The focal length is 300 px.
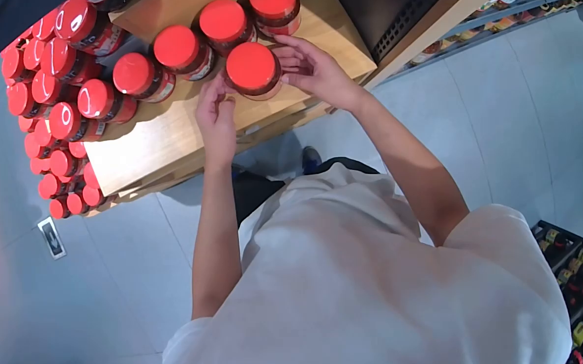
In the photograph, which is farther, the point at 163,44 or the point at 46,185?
the point at 46,185

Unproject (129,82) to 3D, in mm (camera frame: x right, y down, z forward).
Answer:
(-259, -166, 423)

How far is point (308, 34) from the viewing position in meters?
0.502

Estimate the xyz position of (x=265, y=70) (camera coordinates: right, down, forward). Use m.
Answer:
(-0.034, -0.159, 0.414)

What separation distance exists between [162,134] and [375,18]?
1.453 feet

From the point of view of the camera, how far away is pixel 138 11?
331mm

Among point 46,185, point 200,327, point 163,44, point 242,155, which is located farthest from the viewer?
point 242,155

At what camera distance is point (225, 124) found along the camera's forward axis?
0.458 metres

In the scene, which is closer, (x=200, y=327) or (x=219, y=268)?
(x=200, y=327)

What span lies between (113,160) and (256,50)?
0.375 meters

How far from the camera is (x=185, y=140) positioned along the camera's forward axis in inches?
21.62

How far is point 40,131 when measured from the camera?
555mm

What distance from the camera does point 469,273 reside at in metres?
0.236

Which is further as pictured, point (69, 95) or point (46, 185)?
point (46, 185)

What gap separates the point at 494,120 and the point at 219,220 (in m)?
1.778

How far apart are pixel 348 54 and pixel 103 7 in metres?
0.413

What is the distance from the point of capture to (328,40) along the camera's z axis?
508mm

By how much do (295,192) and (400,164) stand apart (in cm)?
21.2

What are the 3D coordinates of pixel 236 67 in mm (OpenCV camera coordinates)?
(-75, -167, 413)

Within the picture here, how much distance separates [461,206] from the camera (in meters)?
0.436

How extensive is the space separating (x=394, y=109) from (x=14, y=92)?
1.472 meters

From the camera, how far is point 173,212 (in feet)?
5.282

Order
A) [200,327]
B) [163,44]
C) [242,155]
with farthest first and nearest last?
[242,155] > [163,44] > [200,327]
